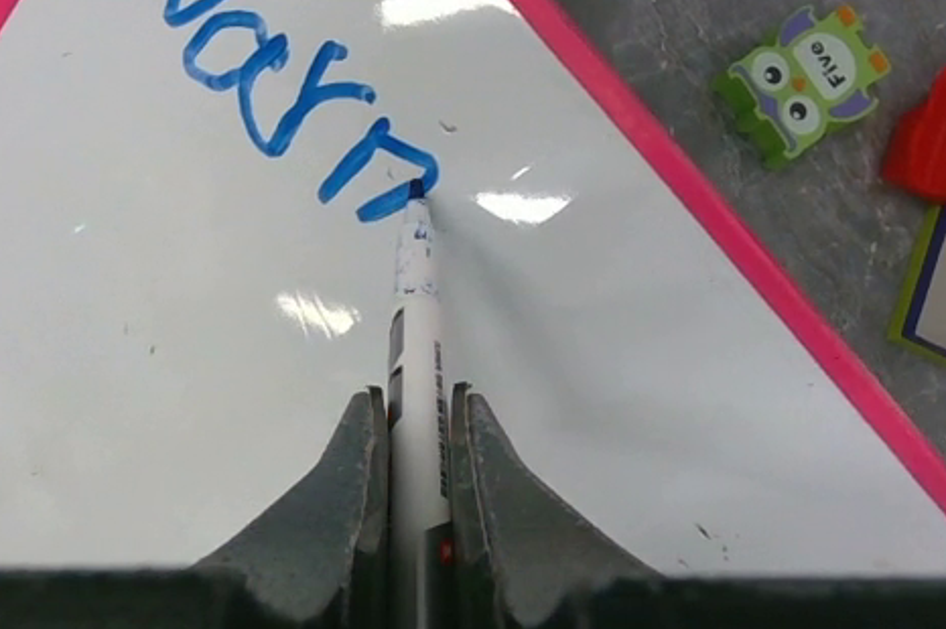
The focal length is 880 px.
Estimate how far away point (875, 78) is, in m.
0.382
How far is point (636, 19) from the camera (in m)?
0.387
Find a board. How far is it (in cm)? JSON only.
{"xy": [271, 41], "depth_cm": 18.4}
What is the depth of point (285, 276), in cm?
20.2
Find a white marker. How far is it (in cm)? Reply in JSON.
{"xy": [425, 427], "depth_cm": 11.9}
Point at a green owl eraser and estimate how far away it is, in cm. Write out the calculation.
Position in the image: (796, 88)
Edge pixels: (739, 129), (863, 40)
Size in the image = √((863 - 739)² + (129 - 40)²) = 153 px
Real size ≈ 6.8 cm
Distance = focal length · real size / size in the image = 880 · 6.8 / 153 = 39.1 cm
